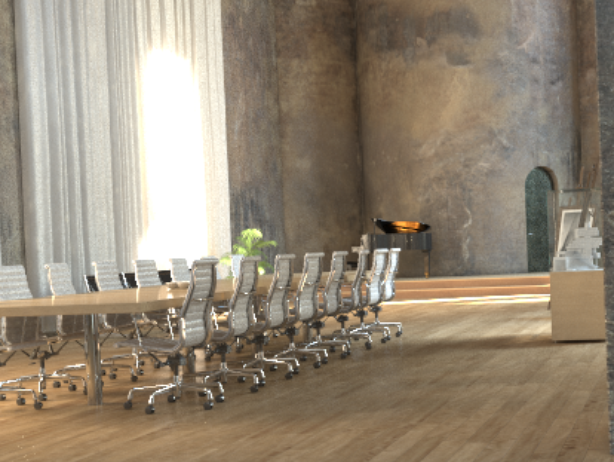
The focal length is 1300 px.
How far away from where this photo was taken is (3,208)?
17256 mm

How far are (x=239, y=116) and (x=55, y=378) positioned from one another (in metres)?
16.5

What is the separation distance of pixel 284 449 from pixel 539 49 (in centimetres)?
2216

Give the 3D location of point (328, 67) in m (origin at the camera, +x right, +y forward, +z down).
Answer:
(0.51, 29.49, -3.64)

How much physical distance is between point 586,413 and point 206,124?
672 inches

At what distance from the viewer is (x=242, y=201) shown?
26322mm

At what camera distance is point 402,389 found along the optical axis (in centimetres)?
948

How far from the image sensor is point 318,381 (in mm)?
10430

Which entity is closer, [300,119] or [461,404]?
[461,404]

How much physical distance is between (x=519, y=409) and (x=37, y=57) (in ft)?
38.1

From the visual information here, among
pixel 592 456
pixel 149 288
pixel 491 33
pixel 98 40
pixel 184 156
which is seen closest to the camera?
pixel 592 456

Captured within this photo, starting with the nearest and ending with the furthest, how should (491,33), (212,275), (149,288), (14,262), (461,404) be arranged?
1. (461,404)
2. (212,275)
3. (149,288)
4. (14,262)
5. (491,33)

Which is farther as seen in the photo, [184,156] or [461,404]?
[184,156]

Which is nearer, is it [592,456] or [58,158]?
[592,456]

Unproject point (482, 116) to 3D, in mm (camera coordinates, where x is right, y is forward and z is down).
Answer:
(3738, 27596, -2417)

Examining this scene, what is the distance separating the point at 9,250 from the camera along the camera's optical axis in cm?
1733

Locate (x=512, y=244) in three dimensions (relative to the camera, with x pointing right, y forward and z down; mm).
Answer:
(4389, 27590, 285)

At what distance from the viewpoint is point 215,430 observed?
785cm

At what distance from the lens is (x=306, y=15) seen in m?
29.2

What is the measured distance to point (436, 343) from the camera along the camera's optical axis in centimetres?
1366

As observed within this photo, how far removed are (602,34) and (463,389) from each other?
3.72 meters

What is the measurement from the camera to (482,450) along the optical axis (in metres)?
6.53

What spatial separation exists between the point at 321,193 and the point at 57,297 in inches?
754
